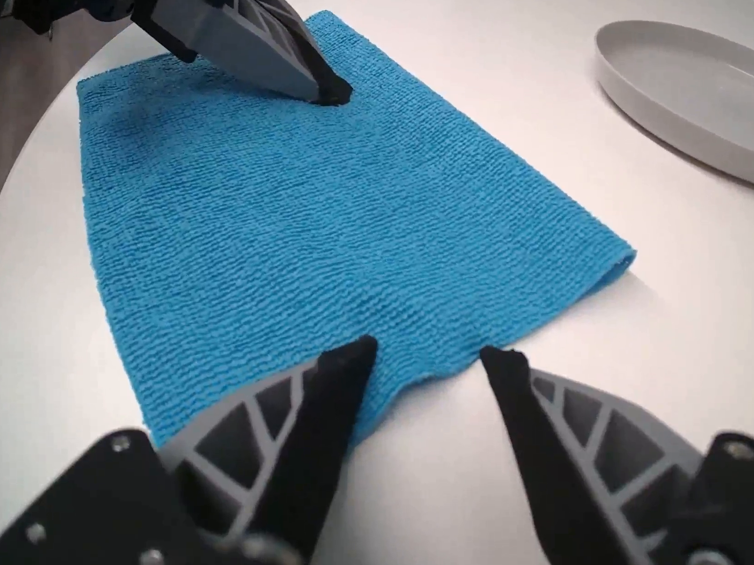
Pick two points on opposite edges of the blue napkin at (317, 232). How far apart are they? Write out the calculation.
Actual span ~ 15.4 cm
Opposite edges: (99, 291), (537, 173)
Span in pixels = sqrt((537 - 99)**2 + (291 - 173)**2) = 454 px
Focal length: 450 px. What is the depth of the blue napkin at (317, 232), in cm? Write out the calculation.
Distance from the camera = focal length * actual span / span in pixels = 450 * 15.4 / 454 = 15.3 cm
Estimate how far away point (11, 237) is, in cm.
13.5
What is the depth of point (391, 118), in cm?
19.8
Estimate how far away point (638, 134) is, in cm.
22.5
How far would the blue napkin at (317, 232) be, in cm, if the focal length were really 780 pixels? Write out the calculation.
Distance from the camera = focal length * actual span / span in pixels = 780 * 15.4 / 454 = 26.5 cm
